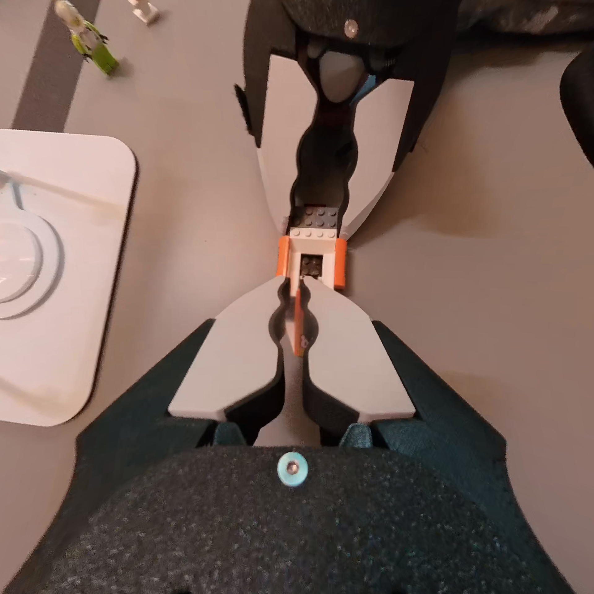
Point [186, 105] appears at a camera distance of 0.21m.
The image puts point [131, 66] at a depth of 0.22m.
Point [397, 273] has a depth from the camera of 0.18m.
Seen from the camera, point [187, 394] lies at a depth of 0.07m.
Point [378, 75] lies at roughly 0.13m from the camera.
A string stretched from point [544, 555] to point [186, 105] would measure 0.30m.
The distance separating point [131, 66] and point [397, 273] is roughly 0.29m.
